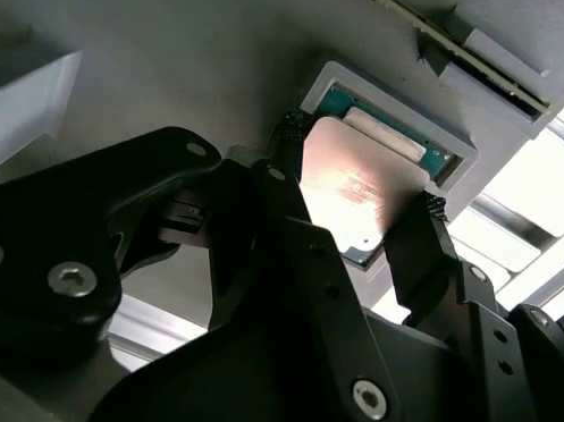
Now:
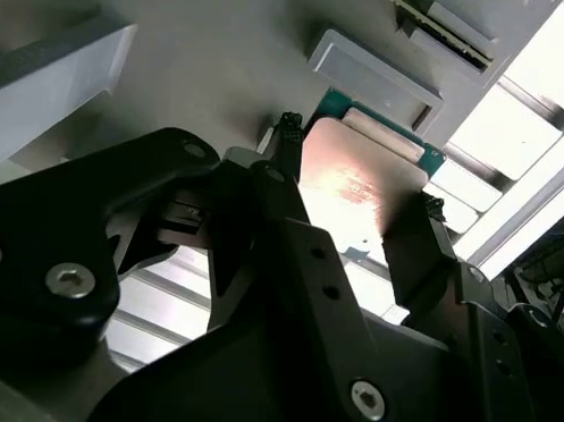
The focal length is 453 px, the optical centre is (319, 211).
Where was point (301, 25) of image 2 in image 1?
[293, 54]
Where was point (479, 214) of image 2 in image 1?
[512, 275]
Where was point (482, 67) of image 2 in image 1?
[535, 114]
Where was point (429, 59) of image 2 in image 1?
[459, 97]
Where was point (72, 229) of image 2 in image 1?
on the gripper
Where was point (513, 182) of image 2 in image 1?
[555, 238]
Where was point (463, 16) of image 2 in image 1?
[505, 43]
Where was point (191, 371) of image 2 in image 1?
on the gripper
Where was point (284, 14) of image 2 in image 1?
[271, 39]
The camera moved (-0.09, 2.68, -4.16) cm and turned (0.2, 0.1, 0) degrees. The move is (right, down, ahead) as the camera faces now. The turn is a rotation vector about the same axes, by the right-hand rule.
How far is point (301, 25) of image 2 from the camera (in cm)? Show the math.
In image 1: (293, 54)
Lens distortion: small
With the camera's turn undone = (293, 54) rotated by (-0.2, -0.1, 0) degrees = (292, 56)
Parallax in y = 56 - 25 = 31 px
Pixels from centre = 56 - 211 = -155 px
Depth = (focal length * move down - pixels from centre * move ahead) / parallax = (453 * 2.68 - (-155) * (-4.16)) / 31 = (1214.04 - 644.8) / 31 = 569.24 / 31 = 18.4 cm
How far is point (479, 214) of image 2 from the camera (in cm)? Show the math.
In image 1: (512, 275)
Lens distortion: small
With the camera's turn undone = (512, 275) rotated by (-0.2, -0.1, 0) degrees = (511, 277)
Parallax in y = 277 - 214 = 63 px
Pixels from centre = 277 - 211 = 66 px
Depth = (focal length * move down - pixels from centre * move ahead) / parallax = (453 * 2.68 - 66 * (-4.16)) / 63 = (1214.04 - (-274.56)) / 63 = 1488.6 / 63 = 23.6 cm
